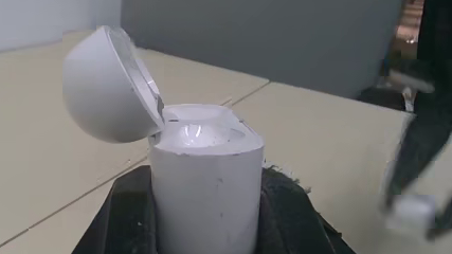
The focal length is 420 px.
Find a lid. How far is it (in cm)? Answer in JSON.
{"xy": [111, 93], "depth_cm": 7.2}
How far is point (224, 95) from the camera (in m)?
0.577
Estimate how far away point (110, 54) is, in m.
0.071
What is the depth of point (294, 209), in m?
0.071
